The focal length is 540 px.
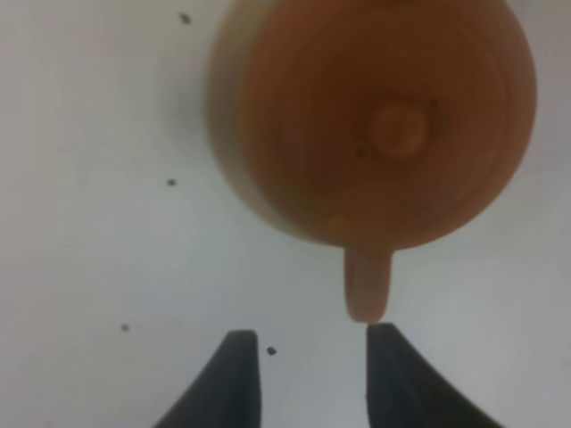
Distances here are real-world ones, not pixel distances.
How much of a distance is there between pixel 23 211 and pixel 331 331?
132mm

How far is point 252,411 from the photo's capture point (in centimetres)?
10.6

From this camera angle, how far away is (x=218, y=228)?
0.698 feet

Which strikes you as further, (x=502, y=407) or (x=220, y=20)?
(x=502, y=407)

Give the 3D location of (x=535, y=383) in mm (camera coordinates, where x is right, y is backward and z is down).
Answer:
(107, -231, 71)

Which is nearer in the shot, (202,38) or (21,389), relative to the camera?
(202,38)

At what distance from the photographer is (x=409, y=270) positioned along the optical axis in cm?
21.7

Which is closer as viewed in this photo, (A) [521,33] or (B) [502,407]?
(A) [521,33]

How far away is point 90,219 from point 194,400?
142 millimetres

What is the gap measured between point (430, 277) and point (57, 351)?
15.7 cm

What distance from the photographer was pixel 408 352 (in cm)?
10.1

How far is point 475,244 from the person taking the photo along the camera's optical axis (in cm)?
21.5

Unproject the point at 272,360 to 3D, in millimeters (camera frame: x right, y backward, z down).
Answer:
(-5, -228, 61)

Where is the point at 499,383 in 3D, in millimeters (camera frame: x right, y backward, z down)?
(92, -231, 71)

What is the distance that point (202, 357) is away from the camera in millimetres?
227

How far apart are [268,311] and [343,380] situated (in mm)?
45

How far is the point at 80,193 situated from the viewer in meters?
0.209

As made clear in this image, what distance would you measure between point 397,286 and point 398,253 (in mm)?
14

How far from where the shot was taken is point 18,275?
218 millimetres

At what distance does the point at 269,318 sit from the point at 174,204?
0.201 feet

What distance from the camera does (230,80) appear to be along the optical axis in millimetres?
198
